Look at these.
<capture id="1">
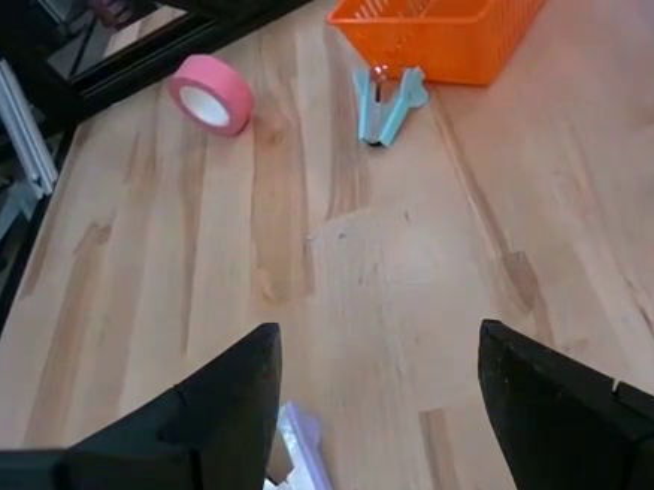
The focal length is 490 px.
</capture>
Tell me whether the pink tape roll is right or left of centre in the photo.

Left.

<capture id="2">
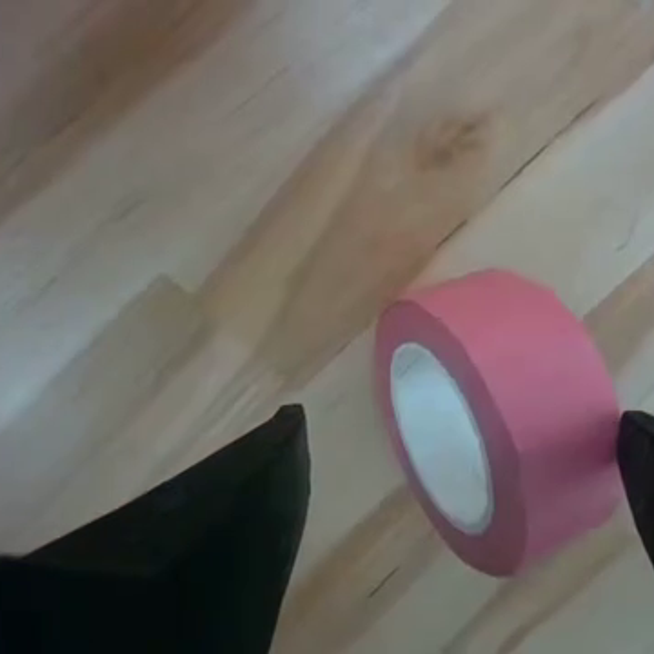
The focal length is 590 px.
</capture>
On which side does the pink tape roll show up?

Right.

